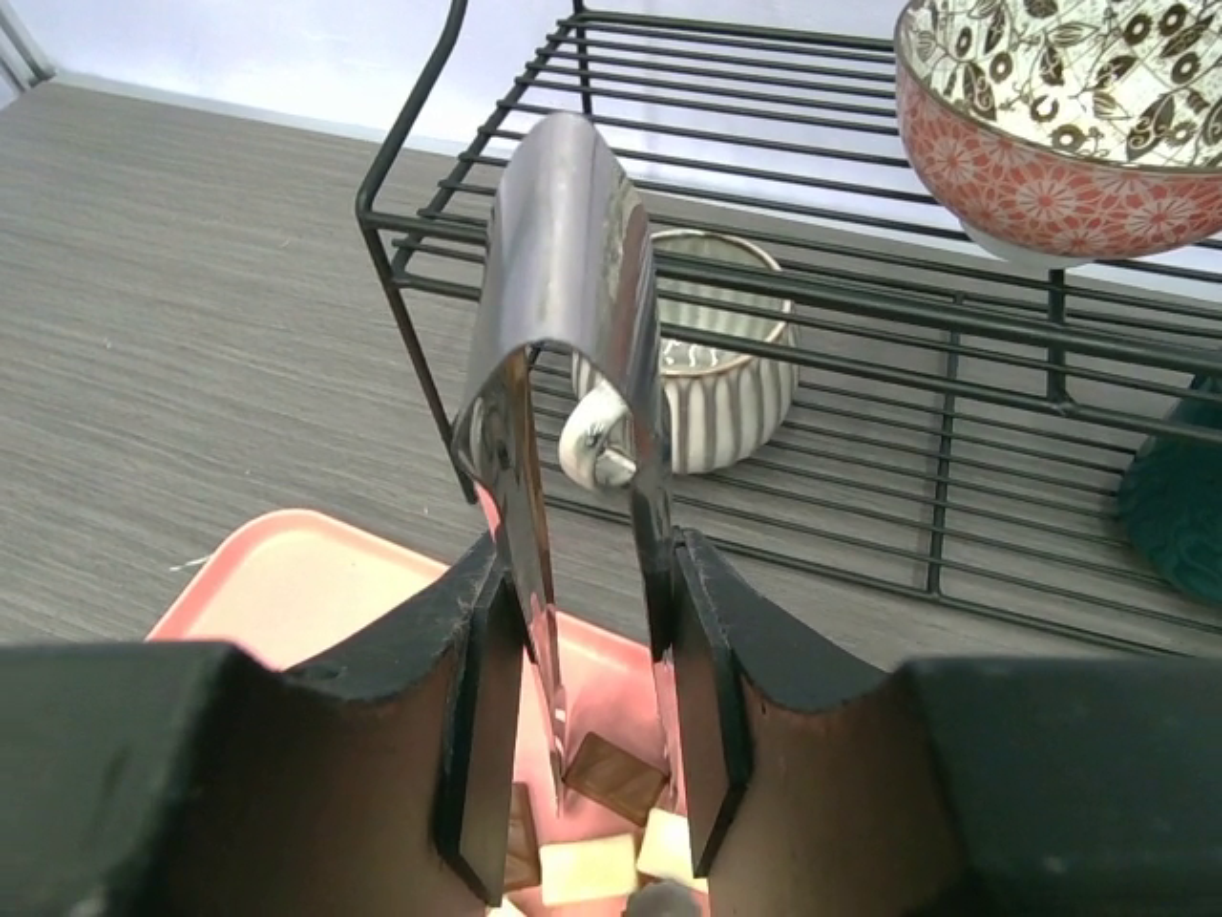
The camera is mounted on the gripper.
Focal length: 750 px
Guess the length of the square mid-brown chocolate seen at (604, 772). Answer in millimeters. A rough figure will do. 33 mm
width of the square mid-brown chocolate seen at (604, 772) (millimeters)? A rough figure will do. 20 mm
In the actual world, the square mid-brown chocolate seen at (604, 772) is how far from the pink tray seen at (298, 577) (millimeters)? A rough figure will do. 166 mm
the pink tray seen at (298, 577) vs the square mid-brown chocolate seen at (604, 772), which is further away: The pink tray
